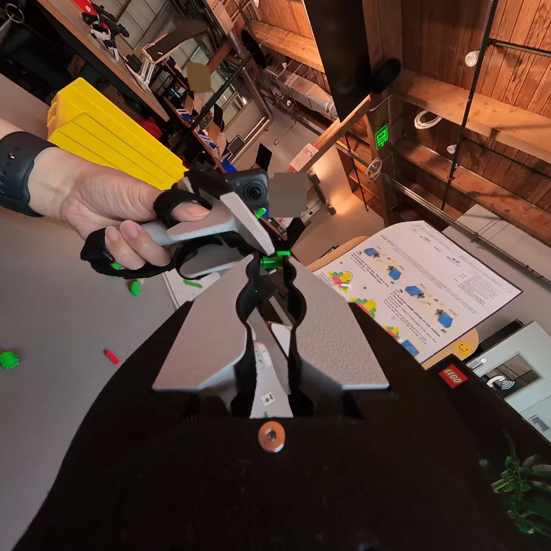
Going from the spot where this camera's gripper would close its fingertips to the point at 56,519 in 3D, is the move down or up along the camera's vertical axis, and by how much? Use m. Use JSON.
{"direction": "down", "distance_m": 0.058}

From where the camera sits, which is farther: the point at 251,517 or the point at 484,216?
the point at 484,216

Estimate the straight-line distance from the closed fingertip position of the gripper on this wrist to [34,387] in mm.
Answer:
202

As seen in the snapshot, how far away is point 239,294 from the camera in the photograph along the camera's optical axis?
0.324ft

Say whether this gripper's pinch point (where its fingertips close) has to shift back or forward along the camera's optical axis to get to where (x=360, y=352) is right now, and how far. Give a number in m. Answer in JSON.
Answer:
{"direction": "back", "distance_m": 0.080}

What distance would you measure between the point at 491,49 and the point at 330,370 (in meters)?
3.81

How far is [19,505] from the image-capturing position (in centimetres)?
13.1

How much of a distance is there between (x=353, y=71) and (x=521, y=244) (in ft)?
11.52

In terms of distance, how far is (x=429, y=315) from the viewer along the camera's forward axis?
0.47 meters

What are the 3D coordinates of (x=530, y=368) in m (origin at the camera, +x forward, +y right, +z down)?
(3.125, 3.451, 1.259)

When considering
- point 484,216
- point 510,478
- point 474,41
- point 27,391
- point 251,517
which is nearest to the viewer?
point 251,517

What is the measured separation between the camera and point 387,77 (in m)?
2.92

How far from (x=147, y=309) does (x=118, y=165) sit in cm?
29.5

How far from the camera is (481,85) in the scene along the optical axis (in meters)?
2.59

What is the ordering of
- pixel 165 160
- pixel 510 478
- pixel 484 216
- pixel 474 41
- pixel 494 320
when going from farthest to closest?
pixel 484 216
pixel 494 320
pixel 474 41
pixel 165 160
pixel 510 478

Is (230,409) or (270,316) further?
(270,316)

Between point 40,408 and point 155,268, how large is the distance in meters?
0.12

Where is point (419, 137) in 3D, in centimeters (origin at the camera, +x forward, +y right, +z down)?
(398.0, 247.8, -236.9)

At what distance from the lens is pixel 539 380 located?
3101 millimetres

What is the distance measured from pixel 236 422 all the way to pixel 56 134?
50.9cm

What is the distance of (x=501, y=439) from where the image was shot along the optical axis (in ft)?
0.89

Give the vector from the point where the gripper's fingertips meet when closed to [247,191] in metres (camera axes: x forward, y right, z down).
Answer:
(0.116, -0.031, -0.085)

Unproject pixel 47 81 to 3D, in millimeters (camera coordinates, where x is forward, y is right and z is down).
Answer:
(1356, -1339, -1137)

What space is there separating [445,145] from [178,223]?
191.02 inches

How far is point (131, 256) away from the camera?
18.8 cm

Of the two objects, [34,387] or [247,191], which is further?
[247,191]

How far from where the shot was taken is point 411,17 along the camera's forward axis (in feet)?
8.68
